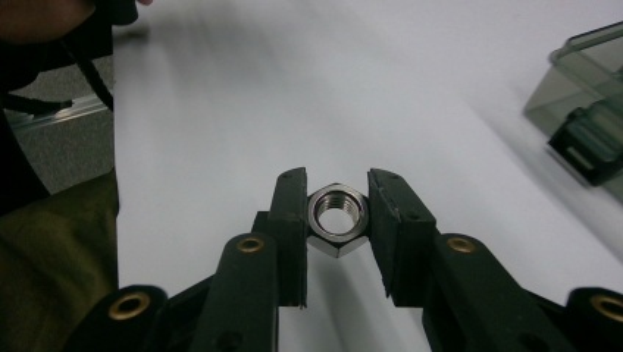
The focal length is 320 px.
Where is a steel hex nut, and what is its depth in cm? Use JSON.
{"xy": [335, 197], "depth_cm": 9.8}
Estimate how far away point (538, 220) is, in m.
0.14
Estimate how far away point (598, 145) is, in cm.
12.7
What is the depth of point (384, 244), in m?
0.08
